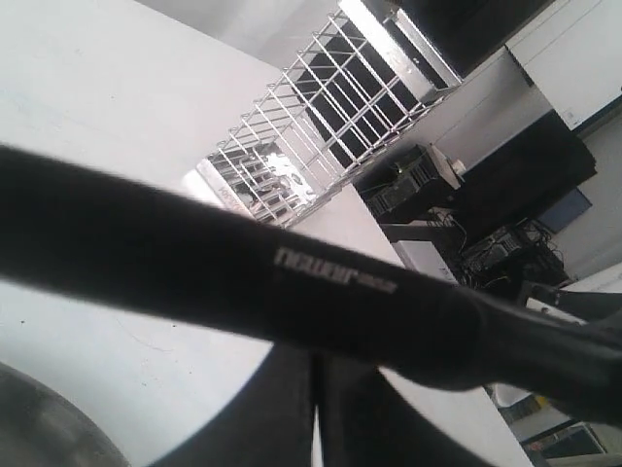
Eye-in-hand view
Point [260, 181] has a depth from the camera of 19 inches.
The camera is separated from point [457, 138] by 101 inches.
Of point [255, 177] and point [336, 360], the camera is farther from point [255, 177].
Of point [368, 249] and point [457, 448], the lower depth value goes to point [457, 448].
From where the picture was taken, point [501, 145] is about 119 inches away.
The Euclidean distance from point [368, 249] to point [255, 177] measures 7 inches.
